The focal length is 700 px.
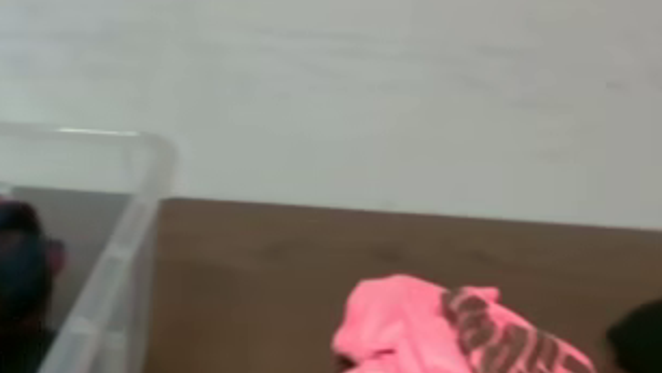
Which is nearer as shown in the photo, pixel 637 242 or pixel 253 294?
pixel 253 294

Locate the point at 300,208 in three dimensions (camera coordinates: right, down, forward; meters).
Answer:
(-0.029, 0.020, 0.638)

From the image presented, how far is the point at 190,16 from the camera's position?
0.57 m

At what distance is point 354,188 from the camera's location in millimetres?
638

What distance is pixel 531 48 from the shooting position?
59.9cm

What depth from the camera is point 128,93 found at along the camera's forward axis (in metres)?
0.59

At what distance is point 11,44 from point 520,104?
1.430 feet

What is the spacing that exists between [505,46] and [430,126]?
0.09m

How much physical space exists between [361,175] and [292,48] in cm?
12.9

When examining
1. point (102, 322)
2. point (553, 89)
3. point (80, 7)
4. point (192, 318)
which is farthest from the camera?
point (553, 89)

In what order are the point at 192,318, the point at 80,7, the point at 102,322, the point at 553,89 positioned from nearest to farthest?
the point at 102,322 < the point at 192,318 < the point at 80,7 < the point at 553,89

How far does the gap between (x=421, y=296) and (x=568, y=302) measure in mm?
169

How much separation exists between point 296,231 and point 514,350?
24.4 centimetres

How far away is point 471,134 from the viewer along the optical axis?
625 millimetres

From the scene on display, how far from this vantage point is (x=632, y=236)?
654 mm

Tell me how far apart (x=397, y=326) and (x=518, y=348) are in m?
0.07

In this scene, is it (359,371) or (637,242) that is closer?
(359,371)

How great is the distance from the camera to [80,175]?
1.251ft

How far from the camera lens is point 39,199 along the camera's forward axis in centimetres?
38.4

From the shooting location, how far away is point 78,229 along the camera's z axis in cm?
39.1

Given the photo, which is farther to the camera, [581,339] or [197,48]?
[197,48]

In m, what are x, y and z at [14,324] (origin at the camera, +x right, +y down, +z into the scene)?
(-0.152, 0.066, 0.319)

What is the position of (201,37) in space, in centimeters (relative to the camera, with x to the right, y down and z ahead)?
(-10.9, -12.4, 57.8)
